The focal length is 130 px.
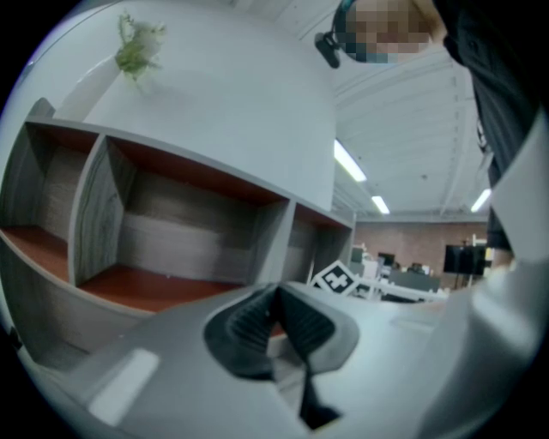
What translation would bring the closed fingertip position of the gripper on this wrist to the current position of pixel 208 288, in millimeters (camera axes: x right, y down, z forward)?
(-144, 86, 116)

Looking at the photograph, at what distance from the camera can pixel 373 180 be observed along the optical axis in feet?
8.082

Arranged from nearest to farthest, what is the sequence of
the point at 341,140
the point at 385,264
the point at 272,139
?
the point at 272,139 < the point at 341,140 < the point at 385,264

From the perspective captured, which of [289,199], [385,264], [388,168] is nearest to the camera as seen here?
[289,199]

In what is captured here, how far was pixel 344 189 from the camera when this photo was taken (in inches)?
126.63

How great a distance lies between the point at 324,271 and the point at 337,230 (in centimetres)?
20.0

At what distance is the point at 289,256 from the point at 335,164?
2.588 meters

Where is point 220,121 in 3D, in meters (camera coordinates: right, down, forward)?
(-0.147, -0.261, 0.278)

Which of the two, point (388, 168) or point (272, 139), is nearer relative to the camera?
point (272, 139)

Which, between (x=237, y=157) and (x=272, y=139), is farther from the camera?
(x=272, y=139)

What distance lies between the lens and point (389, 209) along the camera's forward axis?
3572mm

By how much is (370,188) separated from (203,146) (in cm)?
369.6

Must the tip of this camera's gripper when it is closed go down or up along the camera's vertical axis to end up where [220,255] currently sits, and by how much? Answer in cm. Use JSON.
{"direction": "down", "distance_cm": 2.9}

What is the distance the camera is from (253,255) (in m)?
0.296

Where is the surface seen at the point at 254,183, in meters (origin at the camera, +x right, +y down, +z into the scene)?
(-0.032, -0.054, 0.190)

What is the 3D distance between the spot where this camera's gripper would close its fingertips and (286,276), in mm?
312

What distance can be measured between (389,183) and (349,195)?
120.6 cm

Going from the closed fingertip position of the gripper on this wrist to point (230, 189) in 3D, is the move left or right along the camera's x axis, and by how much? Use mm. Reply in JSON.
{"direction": "left", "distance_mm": 92}

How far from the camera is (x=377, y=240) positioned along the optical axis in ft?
12.685

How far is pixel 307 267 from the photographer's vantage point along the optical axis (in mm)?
439

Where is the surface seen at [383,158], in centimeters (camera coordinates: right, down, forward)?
(188.8, -108.3, 175.7)

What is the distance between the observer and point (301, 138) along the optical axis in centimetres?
44.3

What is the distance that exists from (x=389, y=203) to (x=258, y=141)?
179.17 inches

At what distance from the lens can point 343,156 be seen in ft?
5.053

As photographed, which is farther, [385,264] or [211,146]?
[385,264]

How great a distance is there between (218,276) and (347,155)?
75.93 inches

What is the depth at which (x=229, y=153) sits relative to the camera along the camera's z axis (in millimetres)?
298
